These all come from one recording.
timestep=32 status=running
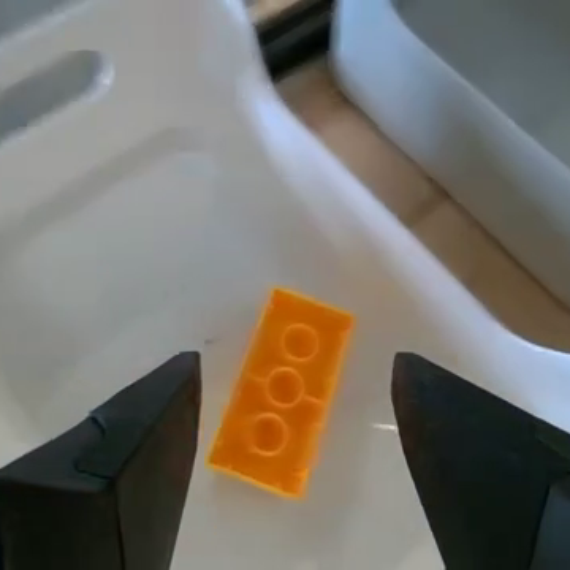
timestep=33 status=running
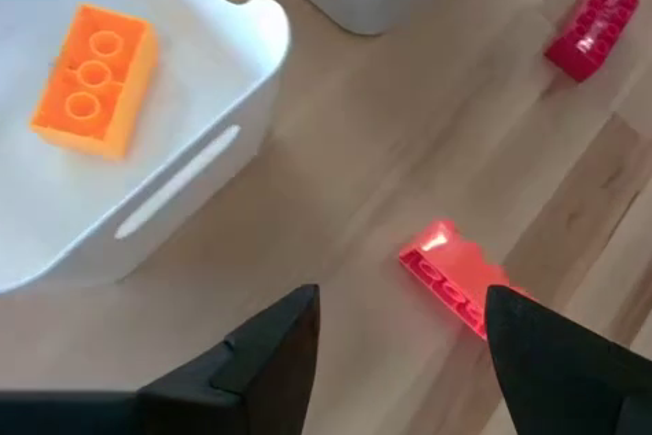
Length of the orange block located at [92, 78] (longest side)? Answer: Approximately 6.6 cm.
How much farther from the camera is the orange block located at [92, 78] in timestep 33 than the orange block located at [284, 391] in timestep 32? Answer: 3.1 cm.
